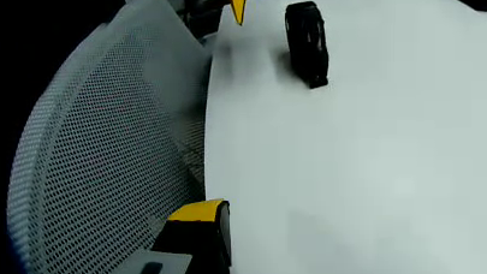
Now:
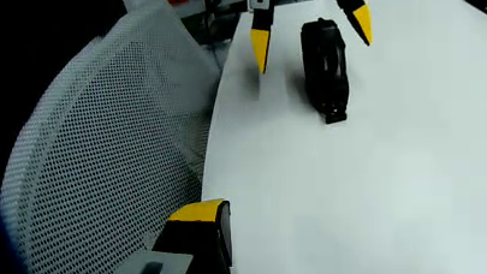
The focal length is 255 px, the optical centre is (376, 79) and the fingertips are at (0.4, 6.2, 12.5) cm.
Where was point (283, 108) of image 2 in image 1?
[269, 78]
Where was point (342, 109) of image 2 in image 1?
[323, 75]
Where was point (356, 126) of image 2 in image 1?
[337, 95]
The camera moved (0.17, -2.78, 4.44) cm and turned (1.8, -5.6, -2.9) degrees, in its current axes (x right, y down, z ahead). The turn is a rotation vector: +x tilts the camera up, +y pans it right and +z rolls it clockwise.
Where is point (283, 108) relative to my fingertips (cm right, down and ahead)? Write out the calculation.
Match in image 1: (269, 78)
Lens distortion: too large to triangulate
Estimated depth ≈ 28.1 cm
Right of the camera ≈ -10.8 cm
Down from the camera ≈ 3.4 cm
Offset = (right, down, depth) - fingertips = (-10.8, 3.4, 28.1) - (0.4, 6.2, 12.5) = (-11.2, -2.8, 15.6) cm
Is that point where the fingertips would close? no
